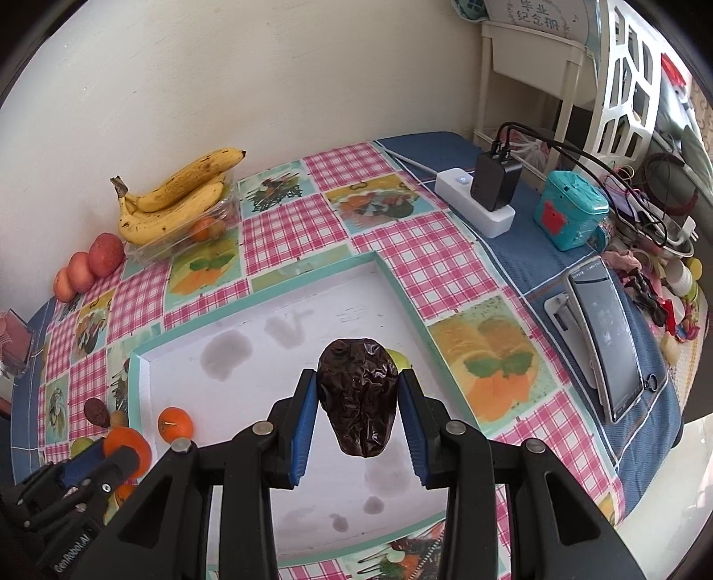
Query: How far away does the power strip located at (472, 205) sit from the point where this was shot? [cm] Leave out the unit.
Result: 29.2
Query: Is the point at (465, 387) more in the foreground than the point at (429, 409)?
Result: No.
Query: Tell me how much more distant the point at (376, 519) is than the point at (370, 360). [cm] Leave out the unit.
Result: 5.1
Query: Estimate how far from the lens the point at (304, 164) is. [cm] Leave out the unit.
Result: 41.1
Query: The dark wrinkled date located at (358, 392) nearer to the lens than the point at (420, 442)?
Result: No.
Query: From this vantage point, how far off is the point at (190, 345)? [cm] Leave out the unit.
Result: 24.9
